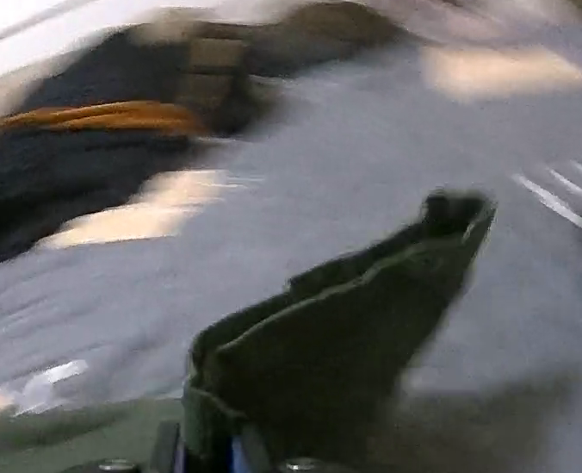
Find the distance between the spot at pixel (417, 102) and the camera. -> 28.3 inches from the camera.
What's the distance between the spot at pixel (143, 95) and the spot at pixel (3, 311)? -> Around 14.9 inches, point to point.
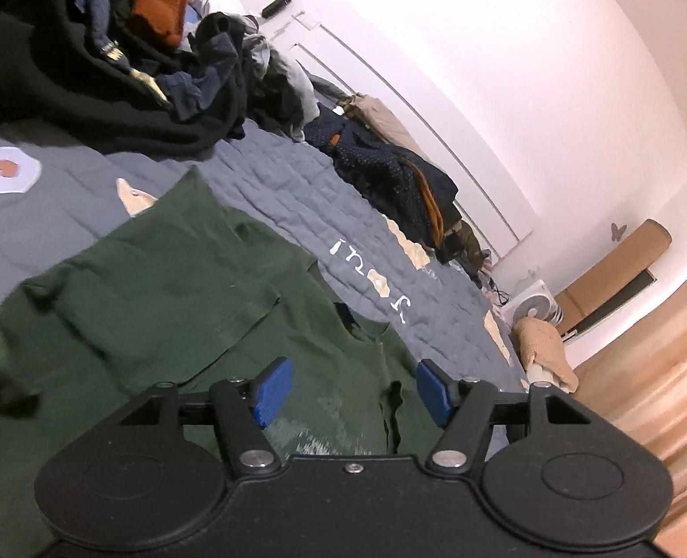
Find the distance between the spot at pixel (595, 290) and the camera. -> 63.5 inches from the camera.
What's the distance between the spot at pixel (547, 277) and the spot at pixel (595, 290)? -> Around 14.6 inches, point to point.
